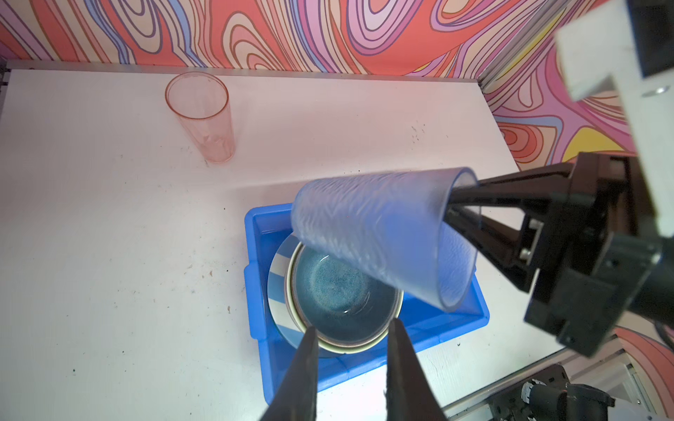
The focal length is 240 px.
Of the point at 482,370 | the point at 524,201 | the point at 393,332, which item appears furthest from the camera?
the point at 482,370

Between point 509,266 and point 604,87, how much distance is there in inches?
3.80

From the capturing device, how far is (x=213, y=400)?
0.35 metres

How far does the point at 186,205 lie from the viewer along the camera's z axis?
16.74 inches

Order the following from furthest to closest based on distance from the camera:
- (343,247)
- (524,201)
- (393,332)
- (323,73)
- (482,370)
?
(323,73) > (482,370) > (343,247) > (524,201) > (393,332)

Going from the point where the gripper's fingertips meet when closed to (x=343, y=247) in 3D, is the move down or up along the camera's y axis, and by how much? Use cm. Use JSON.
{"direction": "up", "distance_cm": 2.0}

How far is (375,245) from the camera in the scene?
163mm

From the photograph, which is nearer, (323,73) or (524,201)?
(524,201)

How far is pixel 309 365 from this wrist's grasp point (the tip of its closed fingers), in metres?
0.02

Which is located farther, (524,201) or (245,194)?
(245,194)

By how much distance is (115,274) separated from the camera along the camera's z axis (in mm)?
366

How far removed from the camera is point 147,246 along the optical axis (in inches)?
15.31

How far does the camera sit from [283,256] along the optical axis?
0.39 m

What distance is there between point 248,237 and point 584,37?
0.35 meters

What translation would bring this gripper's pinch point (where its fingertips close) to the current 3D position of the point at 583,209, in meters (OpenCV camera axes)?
(0.121, -0.049, 0.021)

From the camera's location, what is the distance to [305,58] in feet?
1.94

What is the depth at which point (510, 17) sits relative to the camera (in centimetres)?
62.6

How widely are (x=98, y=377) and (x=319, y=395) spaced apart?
1.485 ft

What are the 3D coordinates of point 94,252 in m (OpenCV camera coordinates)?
(-0.382, 0.067, 0.369)

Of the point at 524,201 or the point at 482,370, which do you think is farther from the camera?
the point at 482,370

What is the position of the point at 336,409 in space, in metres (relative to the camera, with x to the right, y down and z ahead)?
(-0.004, 0.303, 0.377)

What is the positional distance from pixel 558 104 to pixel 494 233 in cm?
69.9

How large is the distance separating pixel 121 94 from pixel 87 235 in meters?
0.27

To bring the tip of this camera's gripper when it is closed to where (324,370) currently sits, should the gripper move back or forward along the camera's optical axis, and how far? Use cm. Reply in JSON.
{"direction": "back", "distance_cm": 2.4}

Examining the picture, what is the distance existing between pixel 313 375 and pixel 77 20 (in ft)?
2.25

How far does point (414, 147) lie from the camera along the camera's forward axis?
60.4 centimetres

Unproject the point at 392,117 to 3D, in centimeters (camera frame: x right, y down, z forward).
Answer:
(14.1, -22.0, 62.1)
